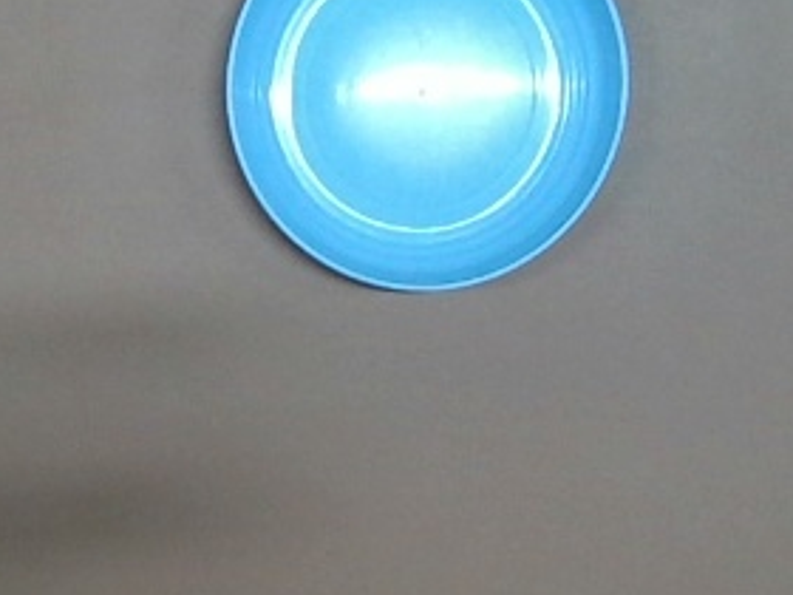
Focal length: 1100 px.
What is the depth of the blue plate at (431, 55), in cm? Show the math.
Real size ≈ 19.4 cm
Edge pixels: (227, 86), (627, 86)
Size in the image = 627 − 227 = 400 px
Distance = focal length × real size / size in the image = 1100 × 19.4 / 400 = 53.4 cm
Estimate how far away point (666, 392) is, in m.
0.58
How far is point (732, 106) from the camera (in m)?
0.55
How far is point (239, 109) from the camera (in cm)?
53.8
